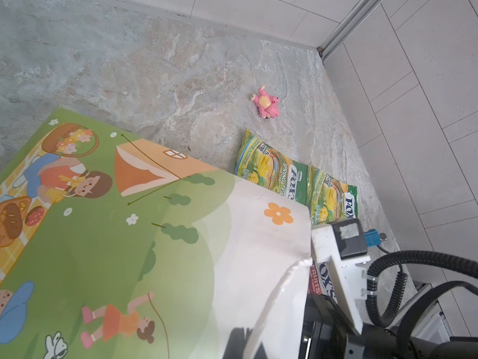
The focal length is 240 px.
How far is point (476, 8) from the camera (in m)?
0.50
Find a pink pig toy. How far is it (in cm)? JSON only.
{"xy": [265, 101], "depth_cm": 50.3}
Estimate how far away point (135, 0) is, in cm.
45.2
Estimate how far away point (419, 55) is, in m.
0.59
